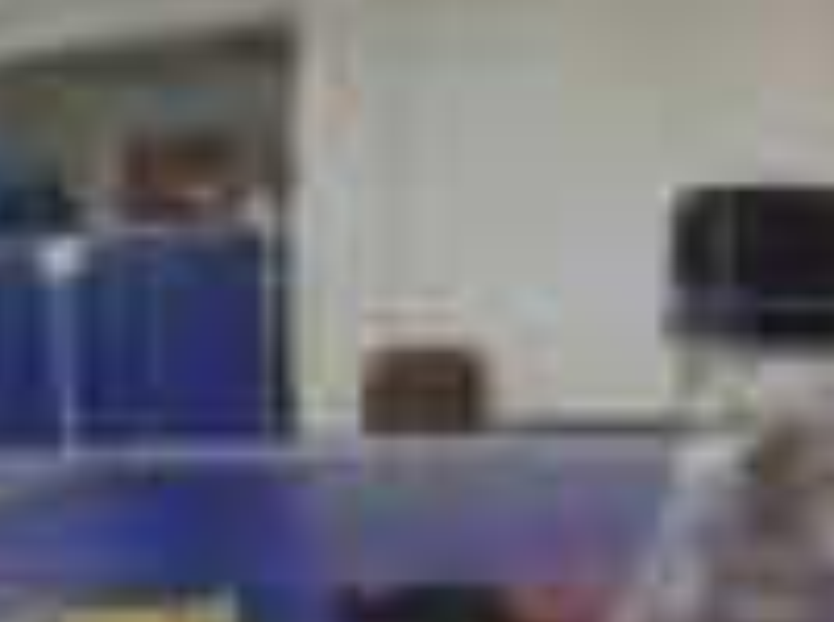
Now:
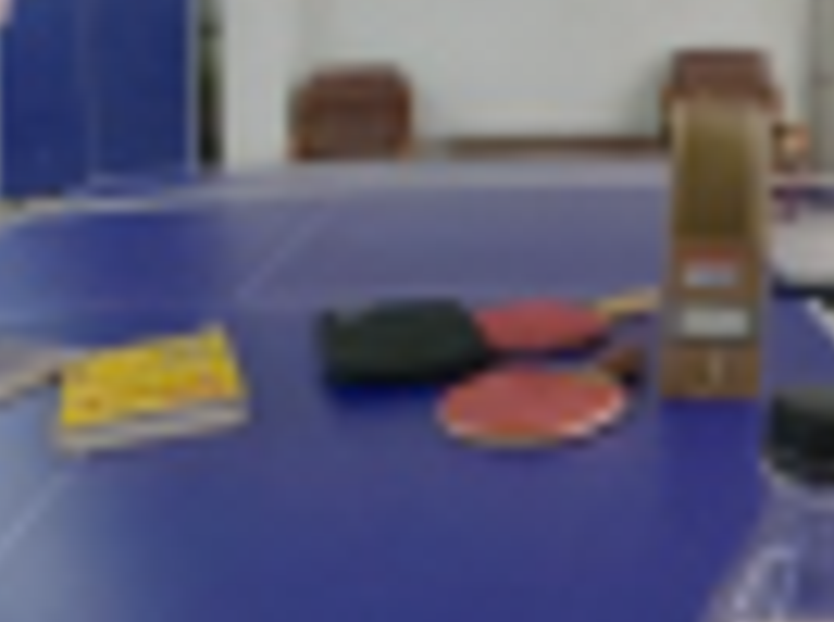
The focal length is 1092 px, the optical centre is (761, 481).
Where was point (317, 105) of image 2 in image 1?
[391, 383]
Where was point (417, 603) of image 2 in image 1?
out of view
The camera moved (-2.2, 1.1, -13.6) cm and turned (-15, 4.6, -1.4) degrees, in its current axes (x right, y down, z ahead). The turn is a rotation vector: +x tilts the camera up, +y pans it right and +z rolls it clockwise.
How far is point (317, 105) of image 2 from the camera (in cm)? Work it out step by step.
In image 1: (391, 383)
Lens distortion: too large to triangulate
Estimated depth ≈ 540.1 cm
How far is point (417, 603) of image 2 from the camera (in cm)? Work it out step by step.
In image 1: out of view, so can't triangulate
Estimated depth ≈ 64.7 cm
